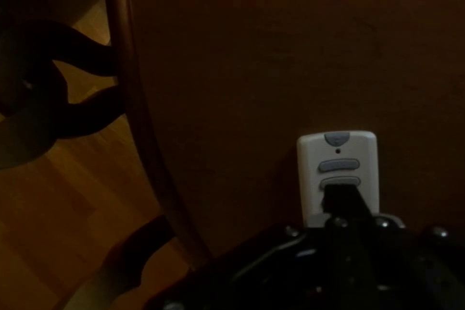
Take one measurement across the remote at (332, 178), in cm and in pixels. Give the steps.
Real size ≈ 5.1 cm
Edge pixels: (298, 181), (378, 175)
Size in the image = √((378 − 298)² + (181 − 175)²) = 80 px
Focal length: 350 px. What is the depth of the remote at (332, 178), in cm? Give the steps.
Distance from the camera = focal length × real size ÷ size in the image = 350 × 5.1 ÷ 80 = 22.3 cm
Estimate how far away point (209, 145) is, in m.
0.242
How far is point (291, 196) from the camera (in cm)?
24.9
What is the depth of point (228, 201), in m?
0.250
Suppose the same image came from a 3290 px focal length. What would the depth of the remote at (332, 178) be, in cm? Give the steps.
Distance from the camera = focal length × real size ÷ size in the image = 3290 × 5.1 ÷ 80 = 209.7 cm
